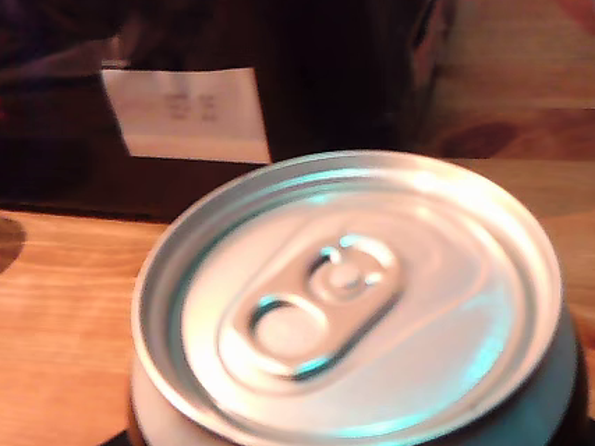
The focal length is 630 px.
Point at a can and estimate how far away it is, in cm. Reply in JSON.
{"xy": [361, 390], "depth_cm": 7.0}
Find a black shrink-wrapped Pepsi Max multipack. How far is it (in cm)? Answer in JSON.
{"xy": [103, 74], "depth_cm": 23.6}
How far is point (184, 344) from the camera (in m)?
0.077
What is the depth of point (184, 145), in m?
0.247
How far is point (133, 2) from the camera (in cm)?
21.7
